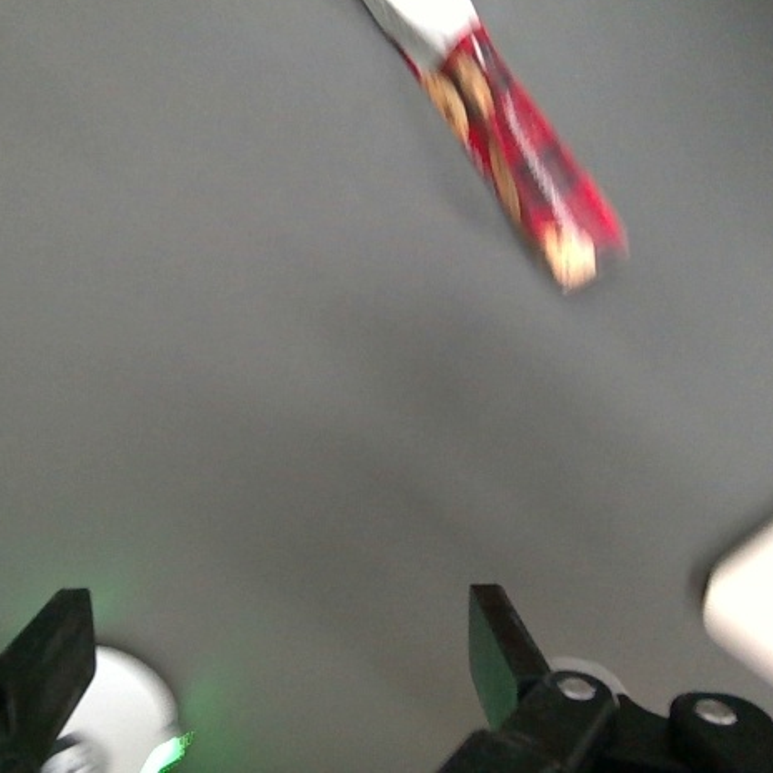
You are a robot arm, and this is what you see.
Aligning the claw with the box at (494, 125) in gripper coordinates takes 11.8 centimeters right and 16.9 centimeters up.
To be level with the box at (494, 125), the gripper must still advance 26.0 centimeters.
